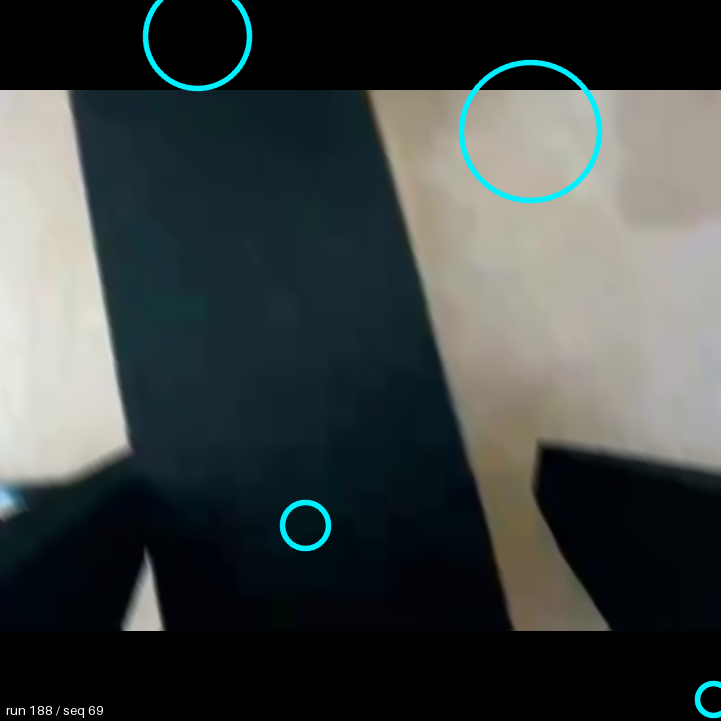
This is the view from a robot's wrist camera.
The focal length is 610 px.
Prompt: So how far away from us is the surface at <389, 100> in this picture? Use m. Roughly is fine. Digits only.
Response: 0.14

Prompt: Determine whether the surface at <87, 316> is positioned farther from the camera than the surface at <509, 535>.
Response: Yes

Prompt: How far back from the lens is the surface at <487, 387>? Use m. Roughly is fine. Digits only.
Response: 0.13

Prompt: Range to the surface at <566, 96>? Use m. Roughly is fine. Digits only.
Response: 0.14

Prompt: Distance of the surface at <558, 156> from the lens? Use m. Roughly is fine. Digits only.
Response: 0.13

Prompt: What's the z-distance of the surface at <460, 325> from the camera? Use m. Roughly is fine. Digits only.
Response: 0.13

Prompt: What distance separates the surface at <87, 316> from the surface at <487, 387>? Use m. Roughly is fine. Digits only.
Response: 0.10

